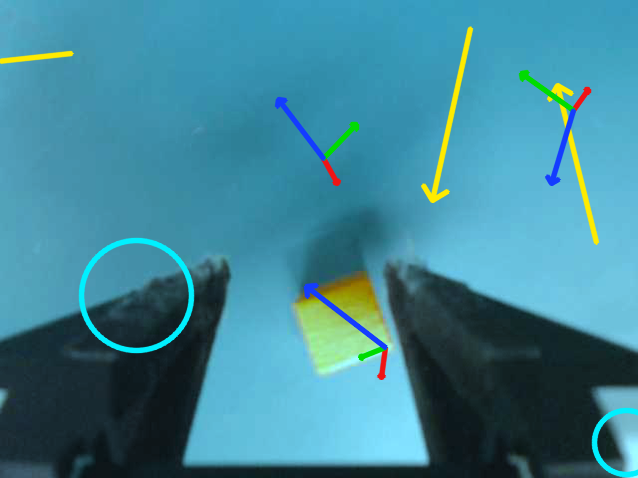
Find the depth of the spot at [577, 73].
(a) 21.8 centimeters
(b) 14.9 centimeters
(a)
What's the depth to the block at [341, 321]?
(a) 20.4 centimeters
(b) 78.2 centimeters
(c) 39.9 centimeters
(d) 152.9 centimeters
(a)
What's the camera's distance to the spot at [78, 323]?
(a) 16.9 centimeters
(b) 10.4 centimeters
(b)
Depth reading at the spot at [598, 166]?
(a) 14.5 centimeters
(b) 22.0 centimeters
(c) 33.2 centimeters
(b)
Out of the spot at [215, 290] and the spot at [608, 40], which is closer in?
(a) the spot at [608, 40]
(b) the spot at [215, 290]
(b)
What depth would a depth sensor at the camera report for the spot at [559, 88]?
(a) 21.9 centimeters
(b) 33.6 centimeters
(a)
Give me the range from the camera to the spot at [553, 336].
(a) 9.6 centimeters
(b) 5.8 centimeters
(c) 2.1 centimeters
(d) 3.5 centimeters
(a)
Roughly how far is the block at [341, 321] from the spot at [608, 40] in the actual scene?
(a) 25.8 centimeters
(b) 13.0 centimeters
(b)
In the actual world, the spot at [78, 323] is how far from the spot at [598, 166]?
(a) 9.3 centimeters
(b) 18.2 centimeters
(b)
